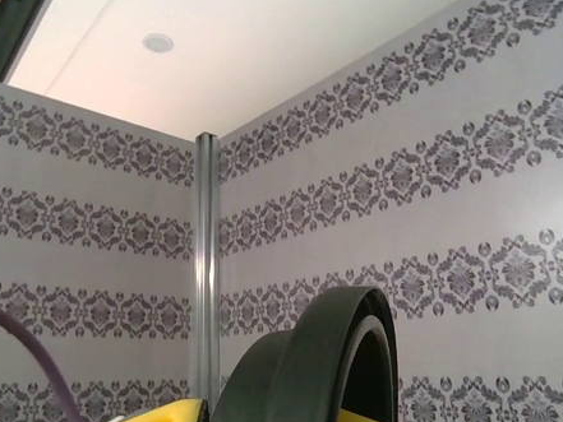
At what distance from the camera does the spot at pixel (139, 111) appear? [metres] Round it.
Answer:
2.99 metres
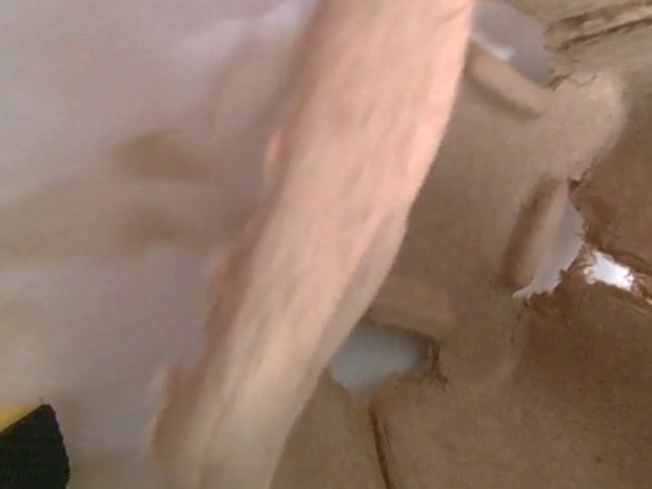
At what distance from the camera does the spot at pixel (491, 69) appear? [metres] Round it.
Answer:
0.12 metres
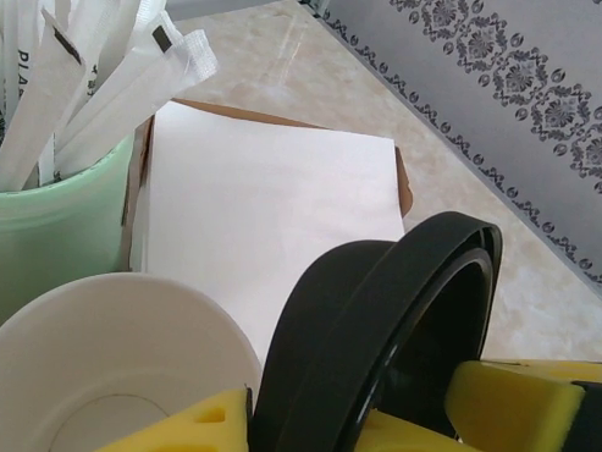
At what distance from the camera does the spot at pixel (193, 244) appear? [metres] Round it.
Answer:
0.31 metres
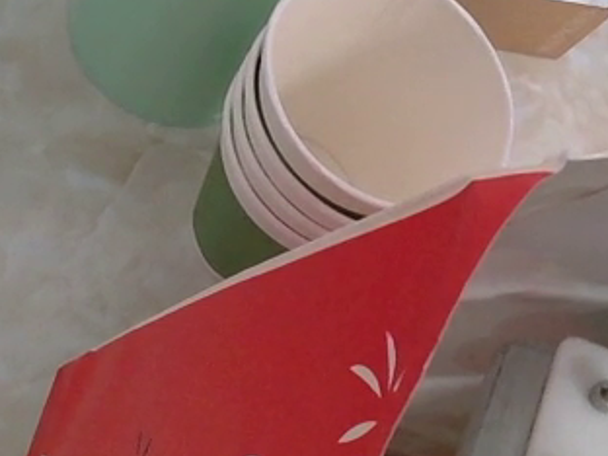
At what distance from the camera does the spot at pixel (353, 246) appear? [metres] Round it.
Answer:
0.13 metres
